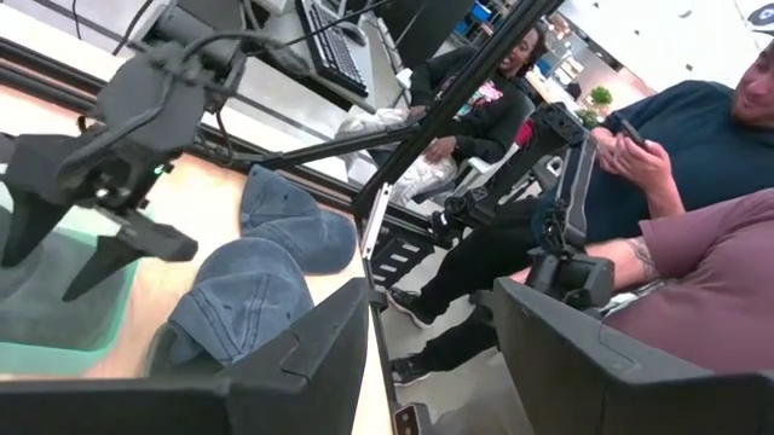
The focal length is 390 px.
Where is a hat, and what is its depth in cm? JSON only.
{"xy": [283, 218], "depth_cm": 61.2}
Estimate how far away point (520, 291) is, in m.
0.092
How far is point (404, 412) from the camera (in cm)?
54.1
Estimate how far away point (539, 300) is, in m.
0.088
